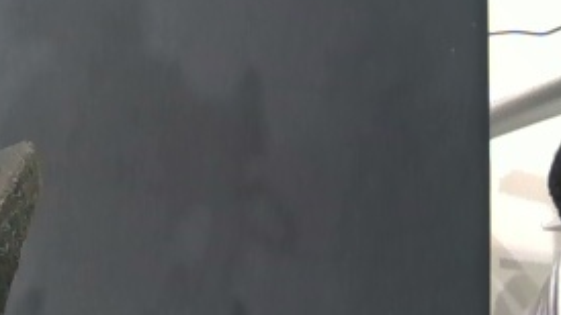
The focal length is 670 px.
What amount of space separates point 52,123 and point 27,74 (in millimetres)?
27

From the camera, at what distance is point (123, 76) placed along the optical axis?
34.3 cm

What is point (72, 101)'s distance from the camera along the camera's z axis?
33.1 centimetres

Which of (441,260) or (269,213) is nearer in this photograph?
(269,213)

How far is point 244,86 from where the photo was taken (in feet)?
1.20

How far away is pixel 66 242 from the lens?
316 millimetres

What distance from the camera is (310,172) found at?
368 millimetres

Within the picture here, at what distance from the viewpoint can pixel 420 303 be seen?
37.6cm

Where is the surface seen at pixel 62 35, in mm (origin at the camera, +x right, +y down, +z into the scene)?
(-112, -62, 336)

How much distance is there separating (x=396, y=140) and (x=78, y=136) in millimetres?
179

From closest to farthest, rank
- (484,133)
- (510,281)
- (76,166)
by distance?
(76,166) → (484,133) → (510,281)

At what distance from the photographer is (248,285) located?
0.34 meters

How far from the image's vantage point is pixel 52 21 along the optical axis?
1.101 ft

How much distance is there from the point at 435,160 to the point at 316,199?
0.08 metres

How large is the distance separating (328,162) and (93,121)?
0.13m

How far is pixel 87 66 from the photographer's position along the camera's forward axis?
1.107ft

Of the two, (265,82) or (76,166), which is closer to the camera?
(76,166)

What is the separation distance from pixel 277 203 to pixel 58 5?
15.4cm

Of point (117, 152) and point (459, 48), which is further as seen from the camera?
point (459, 48)

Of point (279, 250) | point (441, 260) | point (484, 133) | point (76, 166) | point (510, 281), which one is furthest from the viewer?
point (510, 281)

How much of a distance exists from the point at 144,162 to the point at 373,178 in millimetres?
130

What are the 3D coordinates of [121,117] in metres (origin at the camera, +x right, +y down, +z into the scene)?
(-0.082, -0.020, 0.338)

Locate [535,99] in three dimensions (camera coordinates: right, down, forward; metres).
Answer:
(0.383, -0.087, 1.040)
